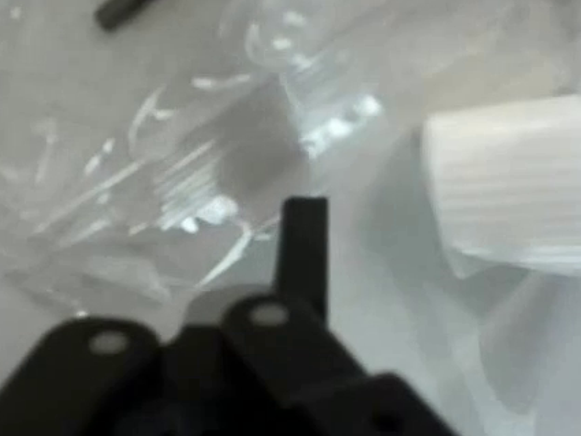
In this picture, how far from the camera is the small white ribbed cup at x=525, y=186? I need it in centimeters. Around 14.8 centimeters
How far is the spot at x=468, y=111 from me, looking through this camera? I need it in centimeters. Around 15.7 centimeters
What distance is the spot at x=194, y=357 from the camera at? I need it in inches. Around 4.9 inches
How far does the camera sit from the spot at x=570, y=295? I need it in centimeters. Around 20.0 centimeters
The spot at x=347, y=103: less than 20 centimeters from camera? Yes
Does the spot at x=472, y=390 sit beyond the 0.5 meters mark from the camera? No
